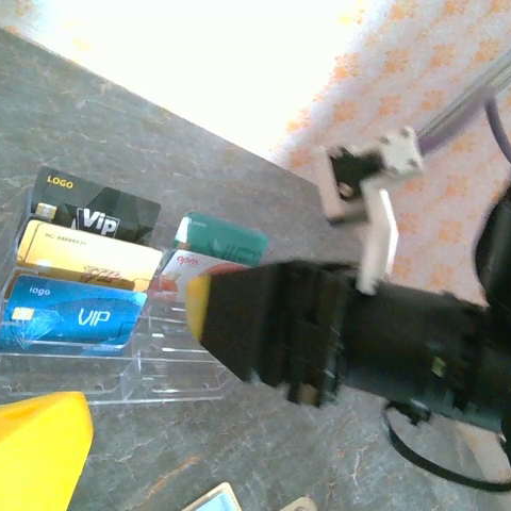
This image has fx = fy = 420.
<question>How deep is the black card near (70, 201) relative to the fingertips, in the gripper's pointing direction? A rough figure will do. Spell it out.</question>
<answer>Nineteen centimetres</answer>
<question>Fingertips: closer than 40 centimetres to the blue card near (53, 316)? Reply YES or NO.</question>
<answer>YES</answer>
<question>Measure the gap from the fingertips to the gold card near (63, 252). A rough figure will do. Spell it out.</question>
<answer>Twenty-three centimetres</answer>
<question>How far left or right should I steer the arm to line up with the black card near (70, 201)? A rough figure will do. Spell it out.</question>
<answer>Fifteen centimetres left</answer>
